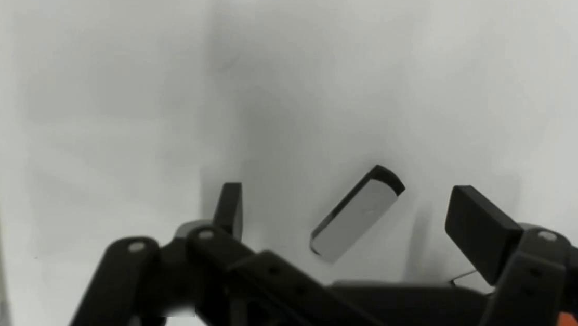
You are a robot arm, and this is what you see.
(1) Camera-to-surface at (x=59, y=90) range, in cm?
Solution: 17.9
(2) Camera-to-surface at (x=274, y=312) range, in cm?
Solution: 8.1
(3) Camera-to-surface at (x=183, y=246) range, in cm?
Solution: 11.3
(4) Camera-to-surface at (x=365, y=266) range, in cm?
Solution: 21.0
(5) Camera-to-surface at (x=265, y=117) range, in cm?
Solution: 18.1
(6) Camera-to-surface at (x=398, y=156) range, in cm?
Solution: 18.5
